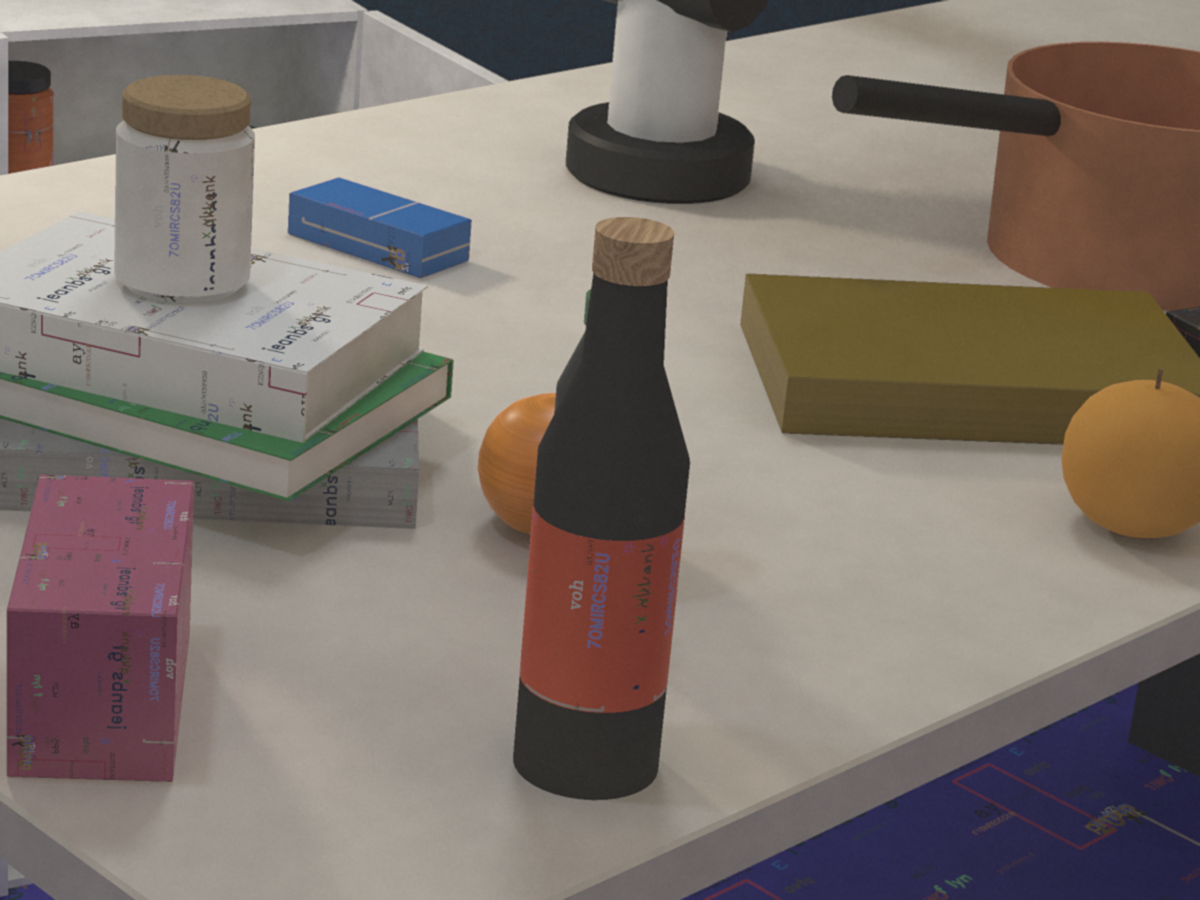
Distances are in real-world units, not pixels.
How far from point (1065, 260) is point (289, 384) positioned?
0.623m

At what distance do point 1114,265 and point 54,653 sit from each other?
84.5 centimetres

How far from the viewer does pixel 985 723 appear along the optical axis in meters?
1.243

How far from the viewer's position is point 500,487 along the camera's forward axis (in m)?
1.327

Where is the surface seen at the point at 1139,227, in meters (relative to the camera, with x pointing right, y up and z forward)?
(0.326, 0.135, 1.710)

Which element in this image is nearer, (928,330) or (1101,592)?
(1101,592)

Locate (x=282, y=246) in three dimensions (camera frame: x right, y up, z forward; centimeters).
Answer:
(-19.1, 12.3, 170.4)

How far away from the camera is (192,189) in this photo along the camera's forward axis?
1.329 m

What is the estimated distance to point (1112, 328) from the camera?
1596mm

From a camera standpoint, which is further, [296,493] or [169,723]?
[296,493]

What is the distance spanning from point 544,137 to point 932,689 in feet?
2.623

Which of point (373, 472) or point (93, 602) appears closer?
point (93, 602)

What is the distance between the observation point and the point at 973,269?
1771 mm

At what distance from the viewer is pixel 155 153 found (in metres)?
1.323

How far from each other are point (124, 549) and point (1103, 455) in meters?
0.500

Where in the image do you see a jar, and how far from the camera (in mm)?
(184, 189), 1329 mm

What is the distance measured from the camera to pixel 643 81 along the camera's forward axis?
183.5cm

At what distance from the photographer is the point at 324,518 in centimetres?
134.7
